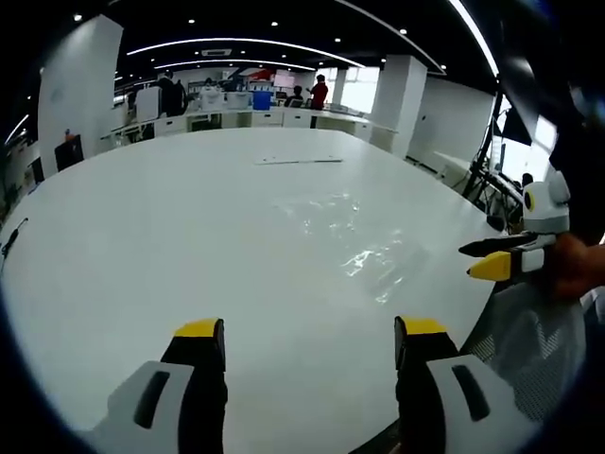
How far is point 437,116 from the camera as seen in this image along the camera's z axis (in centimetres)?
342.4

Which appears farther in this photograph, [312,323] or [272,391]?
[312,323]

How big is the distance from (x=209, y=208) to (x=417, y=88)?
4.71 m

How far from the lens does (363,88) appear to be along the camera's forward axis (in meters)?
4.50

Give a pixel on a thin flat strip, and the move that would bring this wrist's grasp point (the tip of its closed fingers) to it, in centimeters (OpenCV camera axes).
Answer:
(298, 160), offset (-2.7, -25.6, 46.0)

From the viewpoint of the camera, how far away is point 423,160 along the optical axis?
160.51 inches

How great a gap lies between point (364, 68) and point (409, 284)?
20.780ft

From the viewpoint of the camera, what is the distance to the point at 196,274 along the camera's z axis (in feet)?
0.70

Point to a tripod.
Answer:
(492, 175)

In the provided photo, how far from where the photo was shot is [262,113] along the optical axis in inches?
80.27

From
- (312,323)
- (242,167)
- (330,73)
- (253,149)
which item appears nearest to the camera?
(312,323)

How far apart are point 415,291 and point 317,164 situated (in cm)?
46.0

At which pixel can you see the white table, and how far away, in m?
(142,218), 0.273 m

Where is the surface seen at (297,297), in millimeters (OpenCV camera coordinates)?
(-12, 78, 216)

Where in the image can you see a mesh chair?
(529,350)

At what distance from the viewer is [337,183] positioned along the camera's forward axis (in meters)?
0.48

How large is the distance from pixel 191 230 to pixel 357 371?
0.957ft

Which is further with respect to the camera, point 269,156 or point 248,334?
point 269,156

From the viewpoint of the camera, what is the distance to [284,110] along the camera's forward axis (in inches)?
88.78

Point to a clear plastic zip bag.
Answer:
(354, 232)

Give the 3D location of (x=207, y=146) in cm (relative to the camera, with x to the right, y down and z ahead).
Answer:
(-37.3, -30.5, 63.3)

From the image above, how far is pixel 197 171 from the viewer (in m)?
0.44
